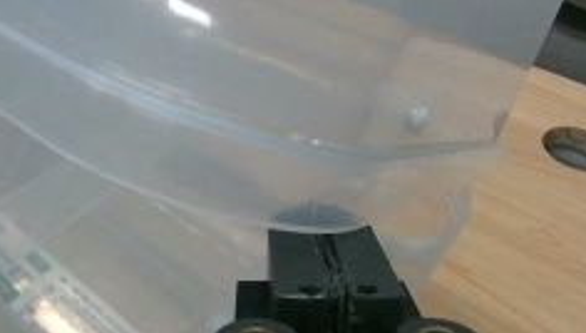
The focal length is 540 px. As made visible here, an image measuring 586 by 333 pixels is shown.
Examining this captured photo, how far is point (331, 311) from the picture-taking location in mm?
83

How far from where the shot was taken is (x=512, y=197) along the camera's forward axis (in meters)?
0.361

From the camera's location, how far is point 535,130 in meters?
0.415

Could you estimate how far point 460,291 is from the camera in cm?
30.3

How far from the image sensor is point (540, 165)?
1.265ft

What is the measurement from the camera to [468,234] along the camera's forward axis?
1.097 ft

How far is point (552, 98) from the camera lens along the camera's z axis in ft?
1.465

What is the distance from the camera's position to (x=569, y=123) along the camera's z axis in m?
0.424

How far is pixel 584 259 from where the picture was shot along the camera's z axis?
1.061ft
